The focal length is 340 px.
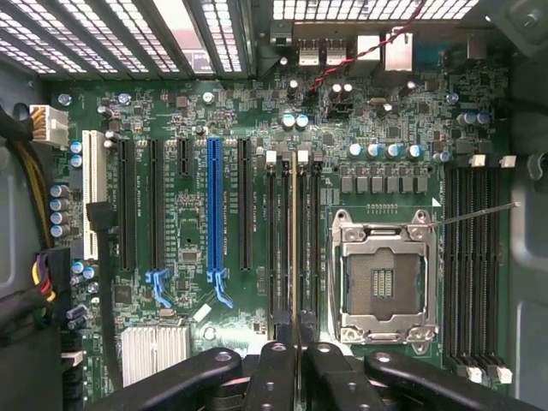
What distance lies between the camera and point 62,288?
0.729 feet

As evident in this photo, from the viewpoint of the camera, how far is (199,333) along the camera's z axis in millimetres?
237

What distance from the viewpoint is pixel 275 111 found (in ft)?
0.769

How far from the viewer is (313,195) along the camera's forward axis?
23.0 cm

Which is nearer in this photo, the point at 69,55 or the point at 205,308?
the point at 69,55

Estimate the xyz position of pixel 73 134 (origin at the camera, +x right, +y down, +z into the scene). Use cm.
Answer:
(-14.0, -5.3, 23.3)

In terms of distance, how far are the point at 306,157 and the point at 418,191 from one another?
82mm

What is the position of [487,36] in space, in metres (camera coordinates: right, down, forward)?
(0.138, -0.111, 0.214)

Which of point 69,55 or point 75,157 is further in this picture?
point 75,157

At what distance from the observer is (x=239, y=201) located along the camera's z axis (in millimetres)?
232

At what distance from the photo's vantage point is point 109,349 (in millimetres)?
231

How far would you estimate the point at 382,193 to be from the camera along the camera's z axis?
0.236 m

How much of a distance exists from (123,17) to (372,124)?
0.163 meters

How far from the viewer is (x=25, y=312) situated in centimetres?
17.9

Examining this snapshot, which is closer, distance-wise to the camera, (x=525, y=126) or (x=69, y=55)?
(x=69, y=55)

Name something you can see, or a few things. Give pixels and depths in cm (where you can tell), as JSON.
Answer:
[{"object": "empty processor socket", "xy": [381, 277], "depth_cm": 23.5}, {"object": "ram", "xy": [295, 248]}]

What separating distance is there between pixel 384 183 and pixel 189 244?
0.142 meters

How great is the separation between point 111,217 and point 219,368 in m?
0.170
